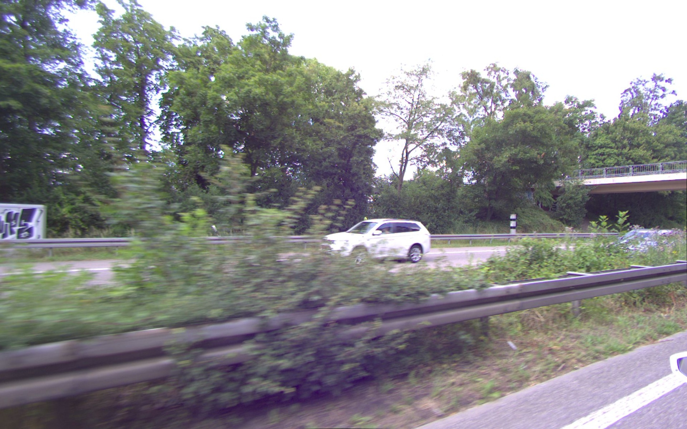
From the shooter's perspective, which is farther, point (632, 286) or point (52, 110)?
point (52, 110)

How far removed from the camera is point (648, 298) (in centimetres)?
622

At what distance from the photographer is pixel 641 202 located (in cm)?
4247

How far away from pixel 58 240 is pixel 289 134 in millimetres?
9811

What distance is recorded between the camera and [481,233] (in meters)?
24.2

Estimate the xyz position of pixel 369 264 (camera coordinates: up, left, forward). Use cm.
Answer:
(-41, -21, 317)

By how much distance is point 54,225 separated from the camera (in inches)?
600

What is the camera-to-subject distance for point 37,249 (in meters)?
13.0

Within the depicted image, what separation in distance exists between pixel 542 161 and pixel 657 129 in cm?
2800

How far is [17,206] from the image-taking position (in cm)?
1357

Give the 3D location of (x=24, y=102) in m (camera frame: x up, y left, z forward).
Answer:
(3.96, 11.52, 12.62)

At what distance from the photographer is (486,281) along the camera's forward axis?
368cm

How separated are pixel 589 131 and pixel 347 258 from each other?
51578 millimetres

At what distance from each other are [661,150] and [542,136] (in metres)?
27.7

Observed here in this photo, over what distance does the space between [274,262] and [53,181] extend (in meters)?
17.9

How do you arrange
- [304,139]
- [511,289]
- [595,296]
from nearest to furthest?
[511,289] → [595,296] → [304,139]

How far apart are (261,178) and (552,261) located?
1949 cm

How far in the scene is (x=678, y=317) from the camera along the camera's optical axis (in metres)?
5.40

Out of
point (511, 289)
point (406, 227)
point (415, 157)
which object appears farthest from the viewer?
point (415, 157)

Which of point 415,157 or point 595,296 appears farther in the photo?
point 415,157

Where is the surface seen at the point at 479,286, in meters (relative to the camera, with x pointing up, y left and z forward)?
(-0.68, -1.36, 3.61)

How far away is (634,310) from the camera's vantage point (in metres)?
5.47

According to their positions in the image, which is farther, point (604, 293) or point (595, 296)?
point (604, 293)
